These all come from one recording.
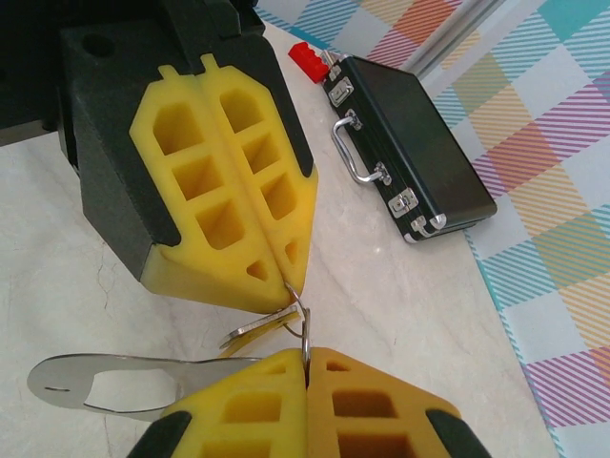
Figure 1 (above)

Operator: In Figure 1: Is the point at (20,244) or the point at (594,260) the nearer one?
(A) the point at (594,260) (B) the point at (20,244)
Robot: B
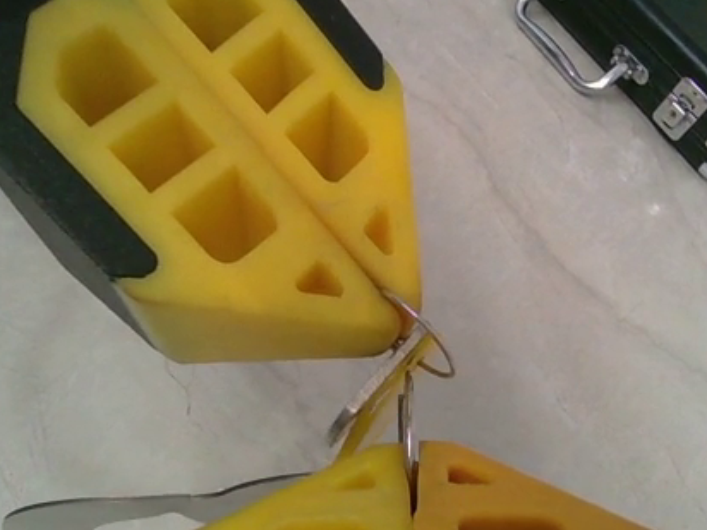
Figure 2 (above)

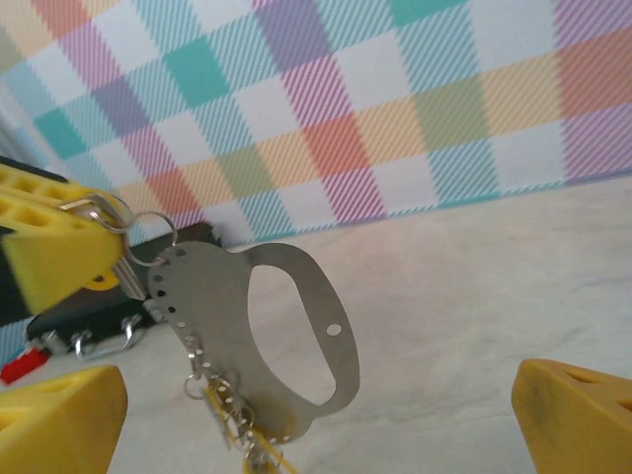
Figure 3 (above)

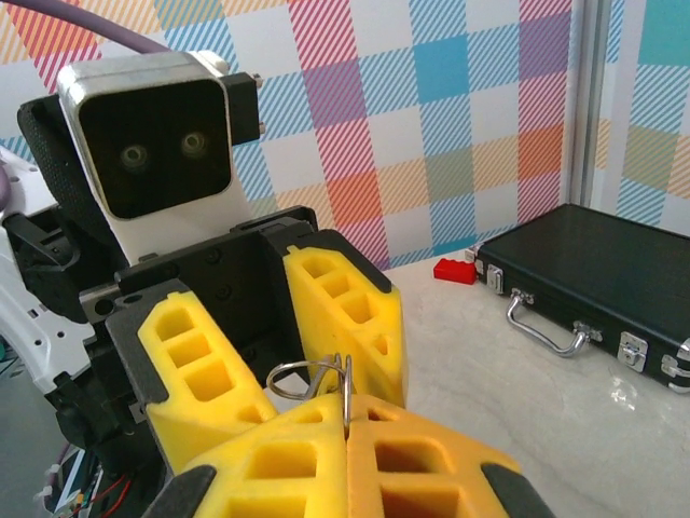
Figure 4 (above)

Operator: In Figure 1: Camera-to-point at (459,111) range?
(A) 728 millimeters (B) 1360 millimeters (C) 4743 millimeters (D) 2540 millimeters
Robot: A
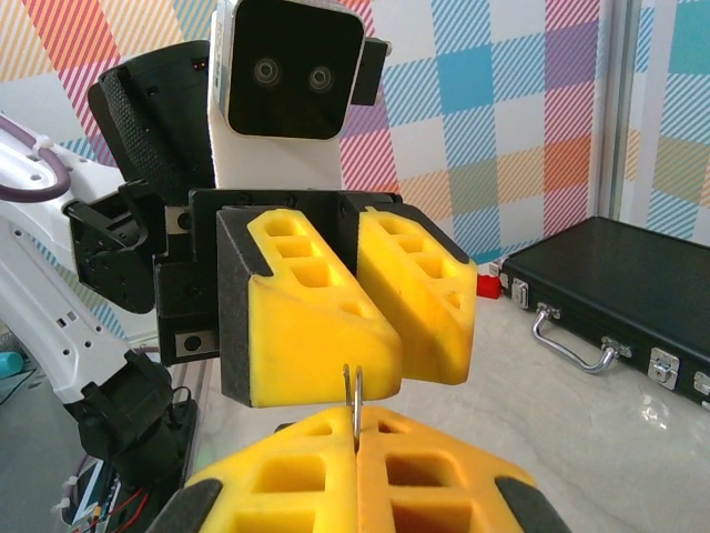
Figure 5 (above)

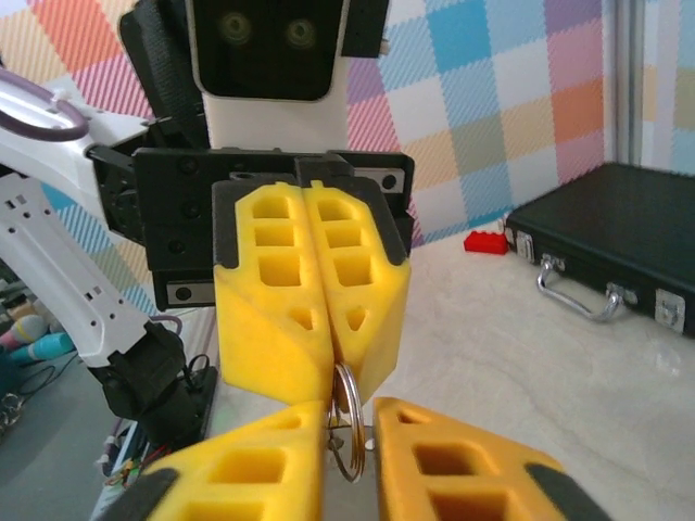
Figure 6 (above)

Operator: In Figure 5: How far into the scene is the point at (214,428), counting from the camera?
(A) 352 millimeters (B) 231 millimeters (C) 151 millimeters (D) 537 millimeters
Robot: D
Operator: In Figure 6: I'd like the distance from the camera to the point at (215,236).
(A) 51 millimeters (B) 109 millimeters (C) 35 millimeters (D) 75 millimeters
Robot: B
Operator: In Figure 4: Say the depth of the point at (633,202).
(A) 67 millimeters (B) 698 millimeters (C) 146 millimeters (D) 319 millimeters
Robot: B
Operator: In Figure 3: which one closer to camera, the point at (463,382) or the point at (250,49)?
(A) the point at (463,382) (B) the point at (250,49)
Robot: A
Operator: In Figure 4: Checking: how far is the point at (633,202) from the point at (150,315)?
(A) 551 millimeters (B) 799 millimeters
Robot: B
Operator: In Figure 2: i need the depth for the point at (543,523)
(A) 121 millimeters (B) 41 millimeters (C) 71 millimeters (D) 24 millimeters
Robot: C
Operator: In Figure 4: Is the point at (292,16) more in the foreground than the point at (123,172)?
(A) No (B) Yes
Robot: A
